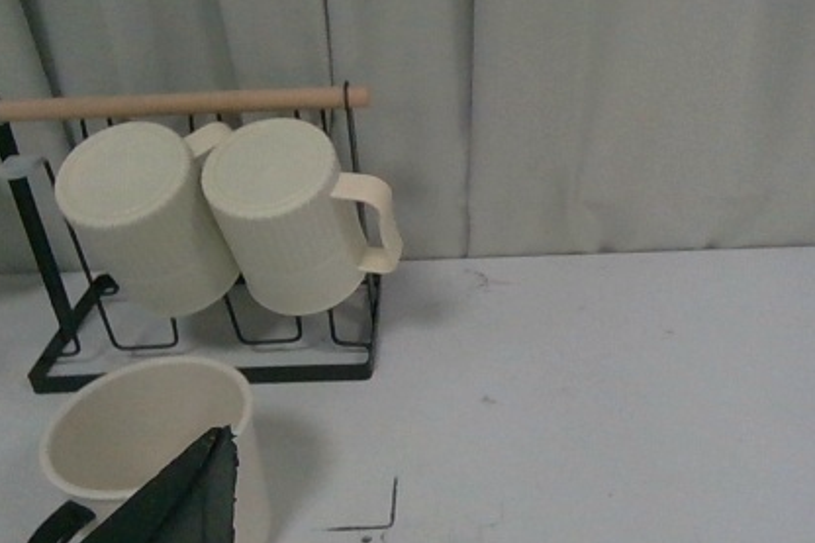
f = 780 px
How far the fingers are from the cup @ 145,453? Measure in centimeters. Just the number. 35.0
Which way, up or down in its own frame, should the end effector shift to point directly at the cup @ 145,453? down
